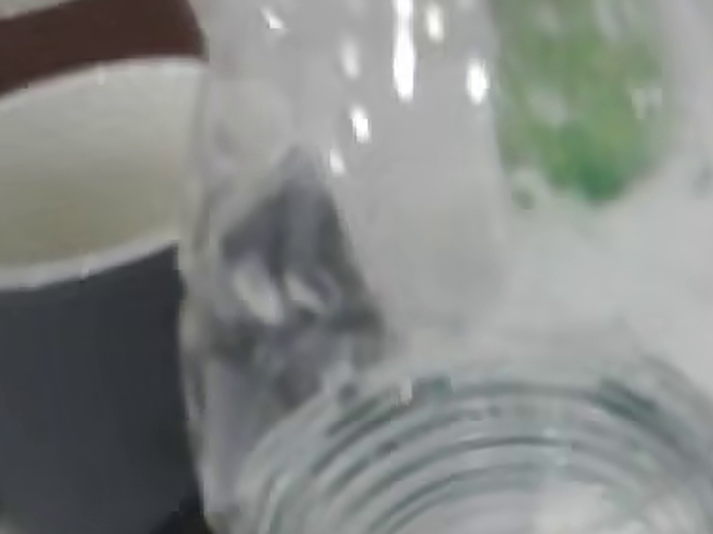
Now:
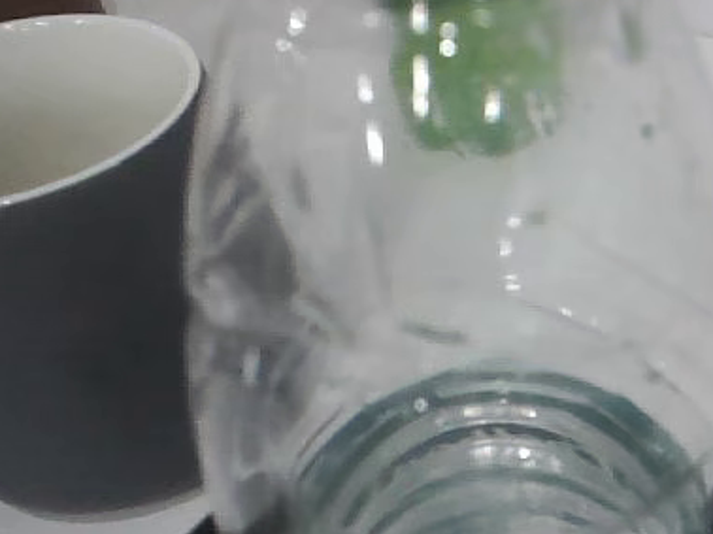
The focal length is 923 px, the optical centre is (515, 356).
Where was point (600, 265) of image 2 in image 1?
[711, 332]
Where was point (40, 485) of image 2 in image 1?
out of view
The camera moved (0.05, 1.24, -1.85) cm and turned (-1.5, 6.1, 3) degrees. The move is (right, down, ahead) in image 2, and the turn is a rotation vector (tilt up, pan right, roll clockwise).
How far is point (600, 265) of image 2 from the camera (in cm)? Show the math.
Same point in image 1: (711, 332)
Lens distortion: small
With the camera's turn undone = (711, 332) rotated by (1.5, -6.1, -3) degrees = (608, 301)
Parallax in y = 301 − 265 = 36 px
Pixels from centre = 301 − 356 = -55 px
Depth = (focal length × move down − pixels from centre × move ahead) / parallax = (923 × 1.24 − (-55) × (-1.85)) / 36 = (1144.52 − 101.75) / 36 = 1042.77 / 36 = 29.0 cm
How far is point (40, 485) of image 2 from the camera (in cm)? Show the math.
Same point in image 1: out of view, so can't triangulate
Depth by eye ≈ 20.0 cm
